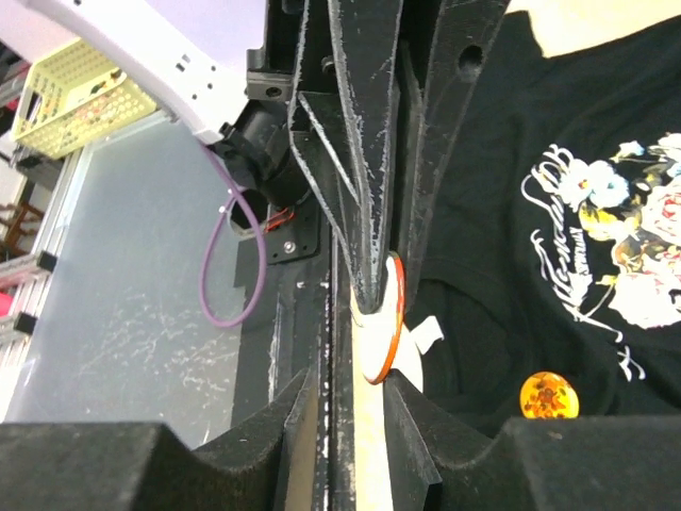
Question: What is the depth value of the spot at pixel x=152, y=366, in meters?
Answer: The spot at pixel x=152, y=366 lies at roughly 0.566 meters from the camera.

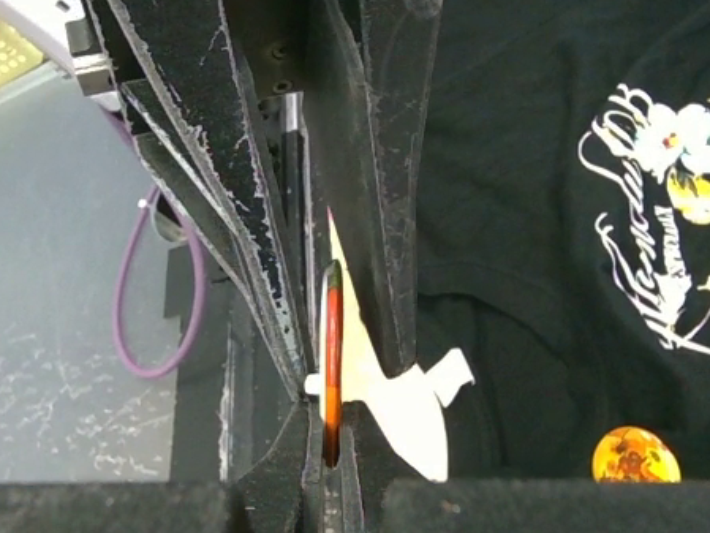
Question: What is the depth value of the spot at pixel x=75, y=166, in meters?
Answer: The spot at pixel x=75, y=166 lies at roughly 0.710 meters from the camera.

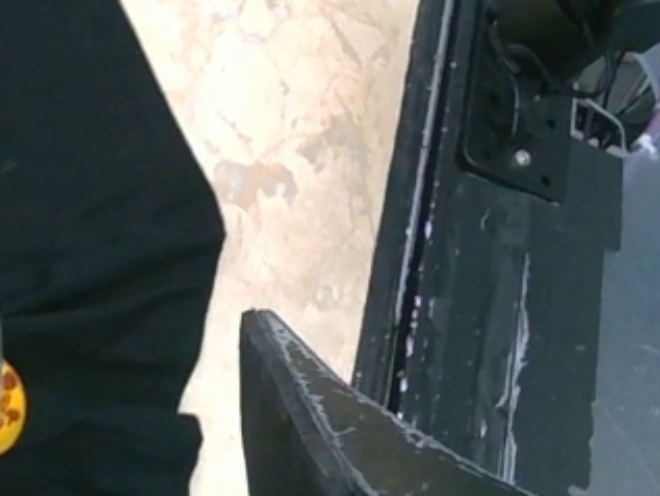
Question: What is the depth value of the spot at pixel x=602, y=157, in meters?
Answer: The spot at pixel x=602, y=157 lies at roughly 0.591 meters from the camera.

